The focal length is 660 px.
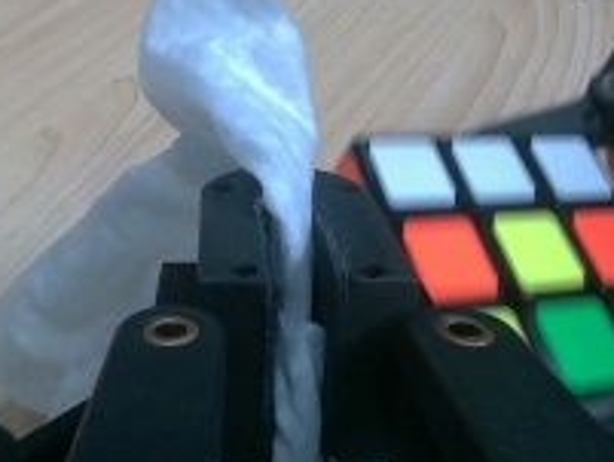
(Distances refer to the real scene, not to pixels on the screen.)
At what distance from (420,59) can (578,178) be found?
7.24 inches

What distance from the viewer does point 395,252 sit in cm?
8.4

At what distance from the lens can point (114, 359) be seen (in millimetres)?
65

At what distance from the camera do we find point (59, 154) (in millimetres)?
214

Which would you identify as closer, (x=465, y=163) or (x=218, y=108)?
(x=218, y=108)

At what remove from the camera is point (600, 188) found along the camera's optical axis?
5.55 inches

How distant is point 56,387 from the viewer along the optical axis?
0.143 meters

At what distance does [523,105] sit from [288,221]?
249 mm

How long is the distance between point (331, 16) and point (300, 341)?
25.1 cm

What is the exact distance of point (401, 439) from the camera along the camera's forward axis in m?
0.078

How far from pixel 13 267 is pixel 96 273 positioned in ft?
0.230

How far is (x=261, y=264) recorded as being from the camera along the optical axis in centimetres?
8.0

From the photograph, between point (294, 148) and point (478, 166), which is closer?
point (294, 148)

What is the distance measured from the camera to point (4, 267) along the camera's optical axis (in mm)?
183

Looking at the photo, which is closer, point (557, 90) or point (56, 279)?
point (56, 279)

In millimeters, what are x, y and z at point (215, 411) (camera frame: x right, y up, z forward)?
(-8, -16, 60)

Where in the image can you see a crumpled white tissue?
[242, 99]

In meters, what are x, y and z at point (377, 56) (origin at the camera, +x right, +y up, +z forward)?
(0.031, 0.079, 0.303)
